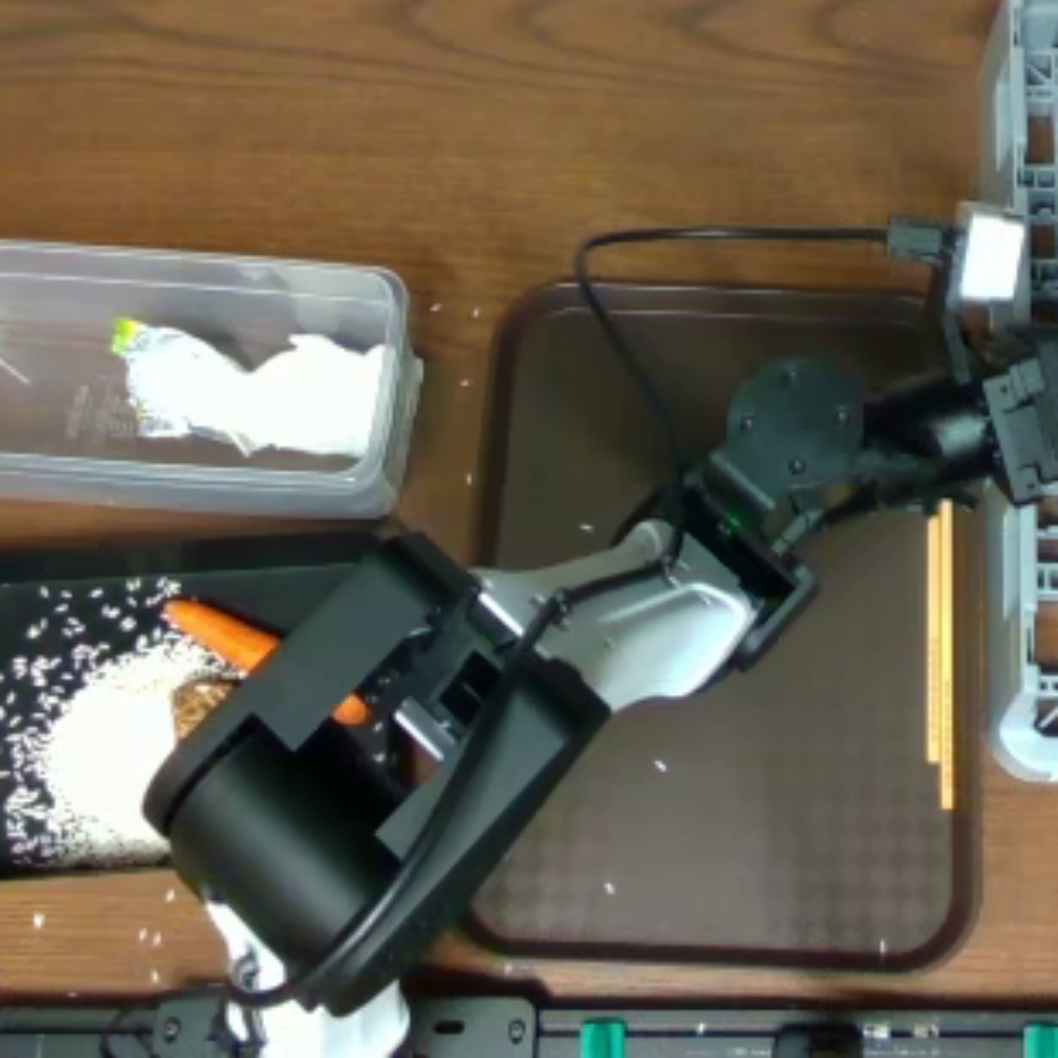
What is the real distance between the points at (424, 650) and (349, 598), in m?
0.038
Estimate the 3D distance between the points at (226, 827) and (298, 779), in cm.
2.5
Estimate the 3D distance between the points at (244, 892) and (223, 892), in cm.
1.0
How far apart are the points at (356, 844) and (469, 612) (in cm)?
8.1
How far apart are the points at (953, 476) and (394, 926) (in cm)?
33.3
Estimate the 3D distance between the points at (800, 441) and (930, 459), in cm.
9.1
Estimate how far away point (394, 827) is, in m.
0.469
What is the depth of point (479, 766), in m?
0.472
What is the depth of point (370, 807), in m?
0.483
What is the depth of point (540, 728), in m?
0.474
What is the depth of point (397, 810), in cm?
47.0
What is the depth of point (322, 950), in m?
0.463
